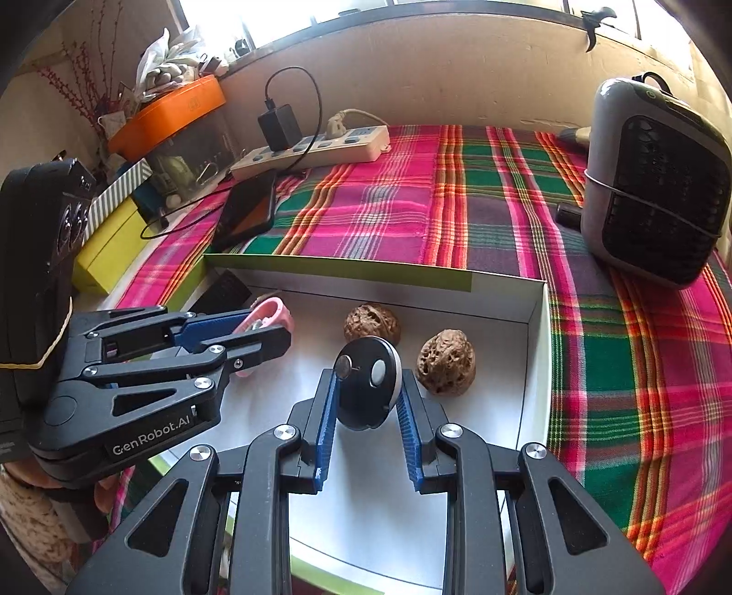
Now determine: the black round disc @ (366, 389) or the spot at pixel (519, 181), which is farther from the camera?
spot at pixel (519, 181)
Next: depth of the spot at pixel (406, 219) minus depth of the spot at pixel (311, 467). I need it in inches. Leave out the unit.
6.0
Range to the spot at pixel (434, 460) in inches? Leave out the unit.
2.7
Need the closer of the spot at pixel (453, 408) and the spot at pixel (266, 178) to the camera.
spot at pixel (453, 408)
